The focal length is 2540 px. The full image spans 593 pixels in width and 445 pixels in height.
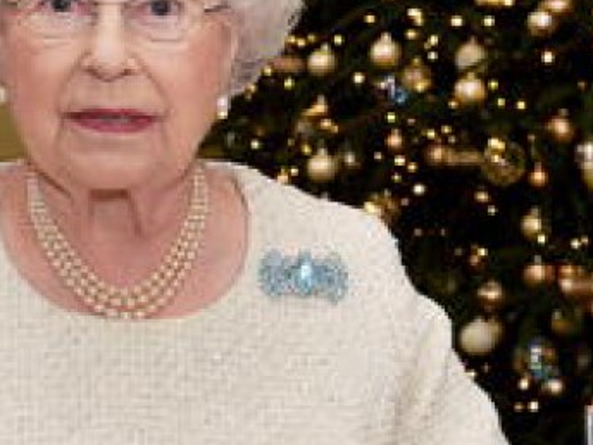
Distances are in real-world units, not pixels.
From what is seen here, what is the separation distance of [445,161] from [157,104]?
3.01m

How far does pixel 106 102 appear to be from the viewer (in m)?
2.17

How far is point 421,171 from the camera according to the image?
212 inches

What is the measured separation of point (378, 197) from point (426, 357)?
2979 millimetres

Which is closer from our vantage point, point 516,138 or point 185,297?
point 185,297

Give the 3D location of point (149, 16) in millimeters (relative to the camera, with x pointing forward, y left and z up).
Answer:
(2179, 125, 175)

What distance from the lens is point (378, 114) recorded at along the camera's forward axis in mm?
5297

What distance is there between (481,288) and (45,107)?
299 centimetres

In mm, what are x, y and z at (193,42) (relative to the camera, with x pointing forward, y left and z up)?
(2190, 88, 154)

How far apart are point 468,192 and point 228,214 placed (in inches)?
121

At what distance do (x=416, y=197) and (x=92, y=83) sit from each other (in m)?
3.30

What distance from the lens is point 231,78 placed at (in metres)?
2.32

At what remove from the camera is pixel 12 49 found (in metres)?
2.19

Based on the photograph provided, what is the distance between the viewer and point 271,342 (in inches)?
90.6

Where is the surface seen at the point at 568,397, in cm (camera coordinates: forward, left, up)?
(524, -56, -36)

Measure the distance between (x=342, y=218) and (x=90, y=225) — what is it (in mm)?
255

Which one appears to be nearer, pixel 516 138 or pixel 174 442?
pixel 174 442

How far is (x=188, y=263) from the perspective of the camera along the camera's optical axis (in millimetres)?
2323

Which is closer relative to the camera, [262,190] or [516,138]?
[262,190]

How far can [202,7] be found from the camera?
2195 mm

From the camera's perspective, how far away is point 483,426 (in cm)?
235
